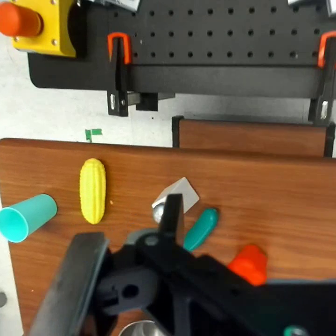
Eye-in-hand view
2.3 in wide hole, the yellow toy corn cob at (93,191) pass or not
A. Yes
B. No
A

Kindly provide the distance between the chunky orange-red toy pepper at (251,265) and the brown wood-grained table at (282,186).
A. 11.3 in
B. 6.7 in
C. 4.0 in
C

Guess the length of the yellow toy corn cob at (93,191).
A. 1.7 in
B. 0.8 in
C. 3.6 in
C

